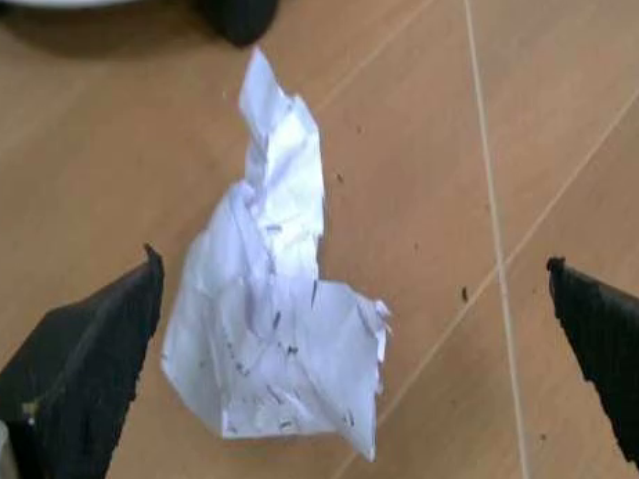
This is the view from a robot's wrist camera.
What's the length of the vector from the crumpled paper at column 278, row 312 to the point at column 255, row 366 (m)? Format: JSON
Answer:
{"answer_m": 0.020}
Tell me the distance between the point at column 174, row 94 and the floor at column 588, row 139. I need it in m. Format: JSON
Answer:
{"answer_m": 0.307}
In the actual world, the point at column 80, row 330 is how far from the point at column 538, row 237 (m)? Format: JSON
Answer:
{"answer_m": 0.280}
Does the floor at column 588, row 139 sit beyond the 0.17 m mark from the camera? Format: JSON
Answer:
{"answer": true}
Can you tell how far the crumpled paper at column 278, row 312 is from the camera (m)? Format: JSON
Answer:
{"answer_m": 0.194}
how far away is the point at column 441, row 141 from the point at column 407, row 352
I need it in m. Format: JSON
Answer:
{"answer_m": 0.123}
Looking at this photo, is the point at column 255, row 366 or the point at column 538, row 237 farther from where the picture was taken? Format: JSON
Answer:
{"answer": "point at column 538, row 237"}
